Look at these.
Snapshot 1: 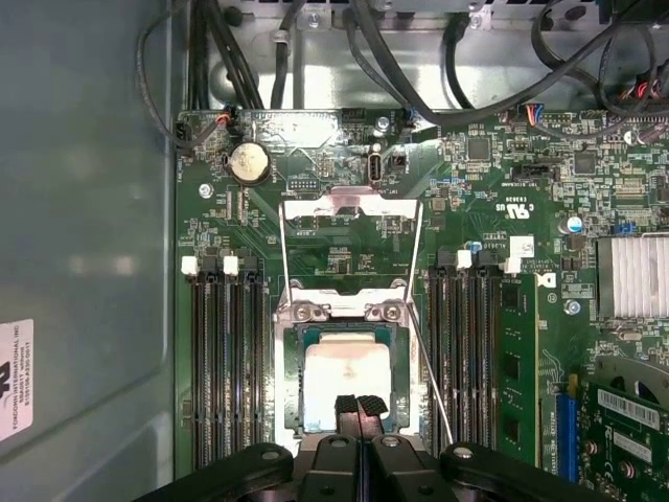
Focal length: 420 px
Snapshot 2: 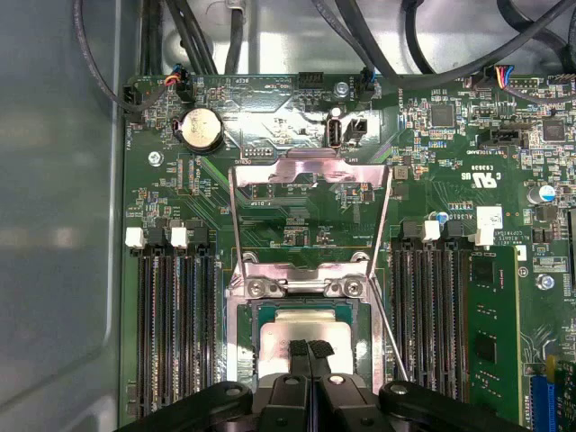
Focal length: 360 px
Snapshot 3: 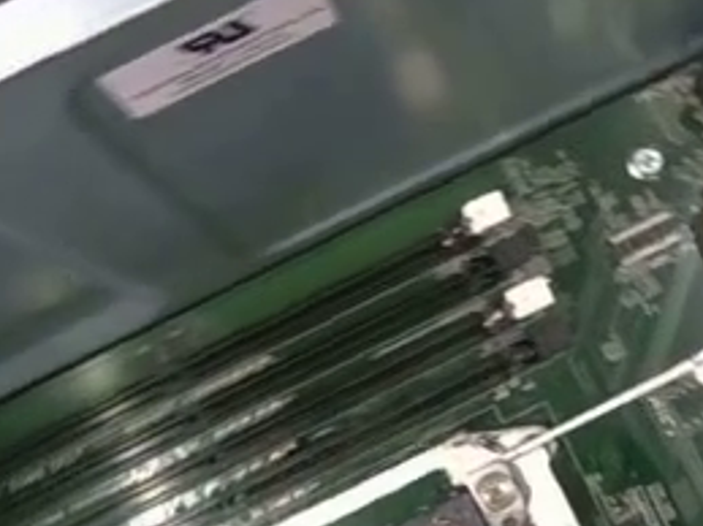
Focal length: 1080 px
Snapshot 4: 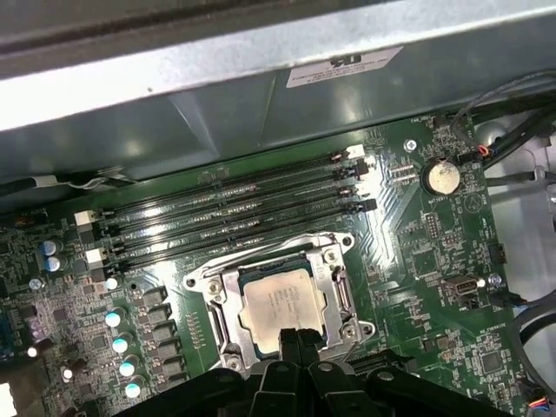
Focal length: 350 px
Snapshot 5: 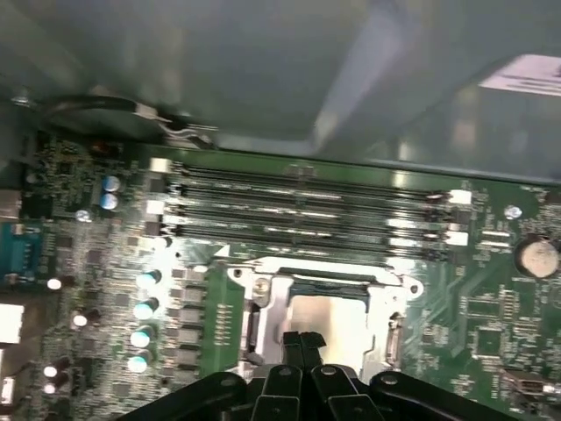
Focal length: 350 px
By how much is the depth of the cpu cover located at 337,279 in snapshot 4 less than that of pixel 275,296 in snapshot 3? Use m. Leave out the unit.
0.05
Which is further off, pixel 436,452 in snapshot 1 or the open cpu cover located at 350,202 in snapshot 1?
pixel 436,452 in snapshot 1
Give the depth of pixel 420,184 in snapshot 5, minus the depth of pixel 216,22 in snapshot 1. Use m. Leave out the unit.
-0.04
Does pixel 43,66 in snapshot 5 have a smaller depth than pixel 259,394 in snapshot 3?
Yep.
